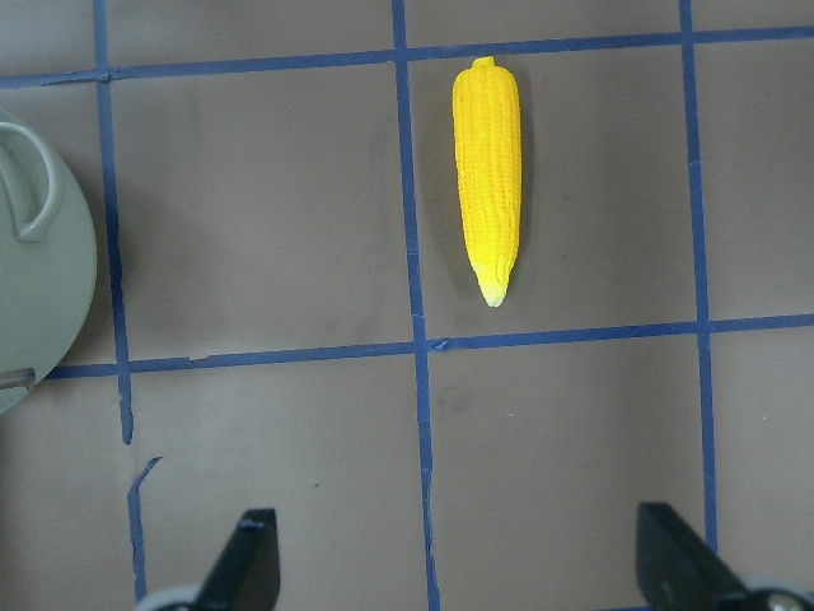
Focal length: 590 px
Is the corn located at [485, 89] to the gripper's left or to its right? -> My answer: right.
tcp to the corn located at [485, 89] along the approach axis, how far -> Around 29.9 cm to go.
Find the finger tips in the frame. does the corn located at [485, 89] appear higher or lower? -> The corn located at [485, 89] is higher in the frame.
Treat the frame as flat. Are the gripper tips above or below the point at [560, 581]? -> The gripper tips appear above the point at [560, 581] in the frame.
